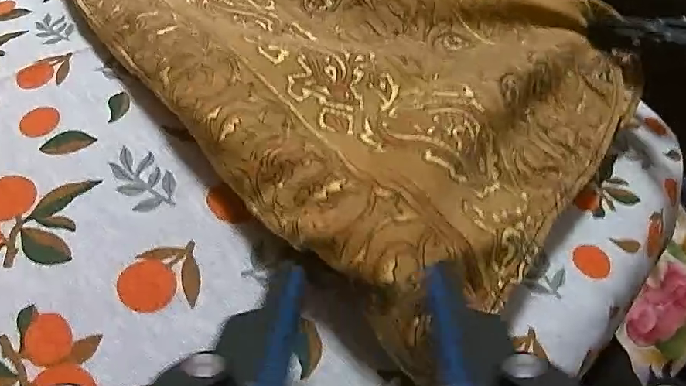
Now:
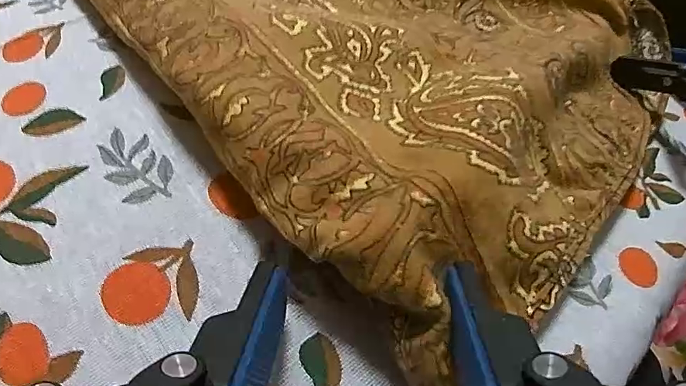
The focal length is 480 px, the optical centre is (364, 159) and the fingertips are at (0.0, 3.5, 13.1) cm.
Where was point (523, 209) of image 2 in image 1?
[474, 203]
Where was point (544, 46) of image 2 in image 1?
[503, 61]
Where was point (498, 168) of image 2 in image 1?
[450, 167]
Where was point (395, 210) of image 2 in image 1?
[362, 205]
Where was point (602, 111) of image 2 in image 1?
[559, 119]
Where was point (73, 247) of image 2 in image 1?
[91, 249]
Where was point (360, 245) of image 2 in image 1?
[331, 232]
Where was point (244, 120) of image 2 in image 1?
[237, 137]
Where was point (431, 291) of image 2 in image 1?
[387, 269]
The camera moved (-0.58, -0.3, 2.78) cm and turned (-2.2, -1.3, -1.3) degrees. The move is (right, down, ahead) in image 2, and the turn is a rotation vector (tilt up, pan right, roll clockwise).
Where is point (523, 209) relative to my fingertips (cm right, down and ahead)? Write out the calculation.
Match in image 1: (474, 203)
Lens distortion: too large to triangulate
Estimated depth: about 15.5 cm
Right of the camera: about 5.4 cm
Down from the camera: about 1.7 cm
From the fingertips = (right, down, depth) - fingertips = (5.4, 1.7, 15.5) - (0.0, 3.5, 13.1) = (5.4, -1.8, 2.4) cm
Would closing now pinch that exact spot? no
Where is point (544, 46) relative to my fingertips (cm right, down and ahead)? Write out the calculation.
Match in image 1: (503, 61)
Lens distortion: too large to triangulate
Estimated depth: about 21.8 cm
Right of the camera: about 8.8 cm
Down from the camera: about -5.5 cm
From the fingertips = (right, down, depth) - fingertips = (8.8, -5.5, 21.8) - (0.0, 3.5, 13.1) = (8.8, -9.0, 8.7) cm
Would closing now pinch that exact spot? no
